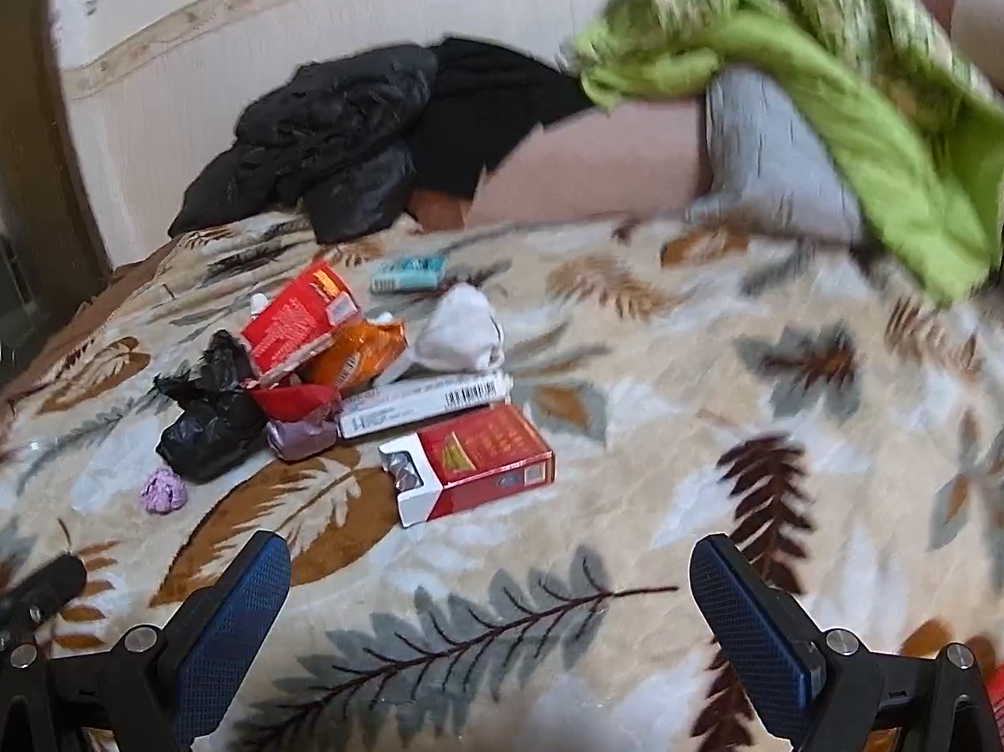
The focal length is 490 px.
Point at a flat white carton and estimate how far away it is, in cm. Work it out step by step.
Location: (420, 403)
Endpoints: (336, 420), (511, 376)
Size in pixels = sqrt((511 - 336)^2 + (420 - 376)^2) = 180 px
Physical size: about 11.5 cm
Distance from the camera = focal length * physical size / size in pixels = 490 * 11.5 / 180 = 31.3 cm
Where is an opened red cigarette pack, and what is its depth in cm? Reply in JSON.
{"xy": [476, 471], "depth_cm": 24.9}
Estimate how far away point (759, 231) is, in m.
0.558
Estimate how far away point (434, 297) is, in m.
0.455
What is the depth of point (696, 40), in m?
0.577
